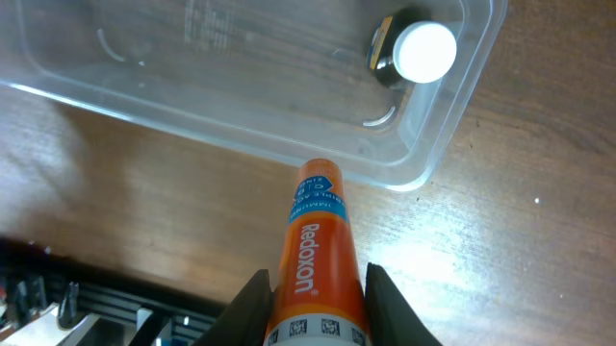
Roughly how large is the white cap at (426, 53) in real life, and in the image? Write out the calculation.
True size ~ 3.1 cm
Opposite edges: (403, 31), (445, 72)
Size in the image = sqrt((445 - 403)**2 + (72 - 31)**2) = 59 px
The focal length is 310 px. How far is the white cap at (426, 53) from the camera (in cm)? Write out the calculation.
Depth = focal length * true size / size in the image = 310 * 3.1 / 59 = 16.3 cm
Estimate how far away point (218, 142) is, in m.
0.213
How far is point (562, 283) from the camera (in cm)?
34.3
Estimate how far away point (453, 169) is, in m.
0.305
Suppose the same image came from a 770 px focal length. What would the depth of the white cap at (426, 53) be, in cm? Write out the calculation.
Depth = focal length * true size / size in the image = 770 * 3.1 / 59 = 40.5 cm
